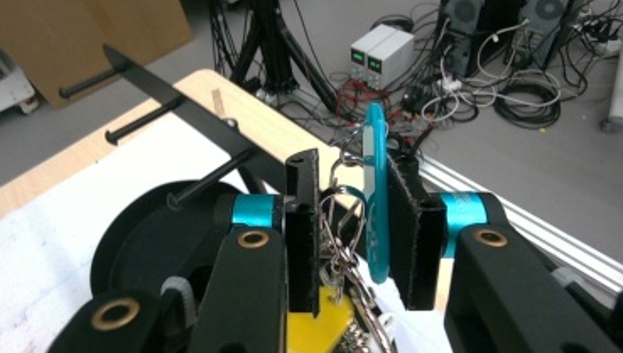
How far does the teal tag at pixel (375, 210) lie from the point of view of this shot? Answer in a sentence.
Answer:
In camera coordinates, the teal tag at pixel (375, 210) has a depth of 0.10m.
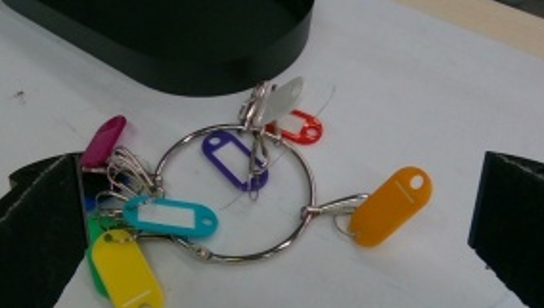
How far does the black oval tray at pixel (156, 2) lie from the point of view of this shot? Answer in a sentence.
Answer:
In camera coordinates, the black oval tray at pixel (156, 2) has a depth of 0.33m.
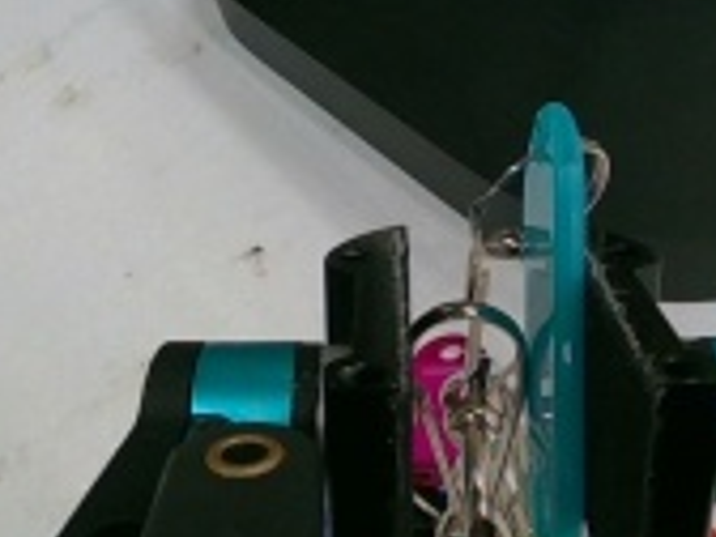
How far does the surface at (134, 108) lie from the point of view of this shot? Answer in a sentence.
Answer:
In camera coordinates, the surface at (134, 108) has a depth of 0.36m.
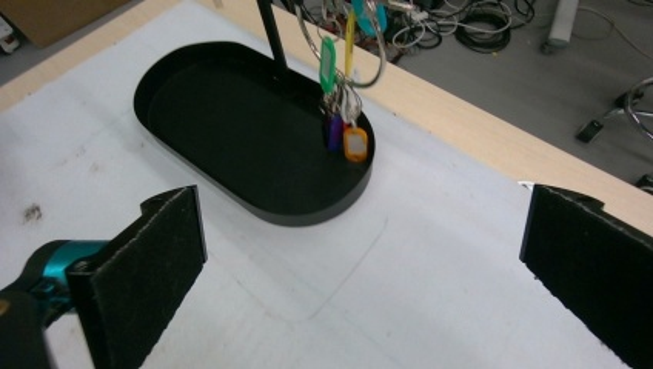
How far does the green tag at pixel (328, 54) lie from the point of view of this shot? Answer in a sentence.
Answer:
In camera coordinates, the green tag at pixel (328, 54) has a depth of 0.28m.
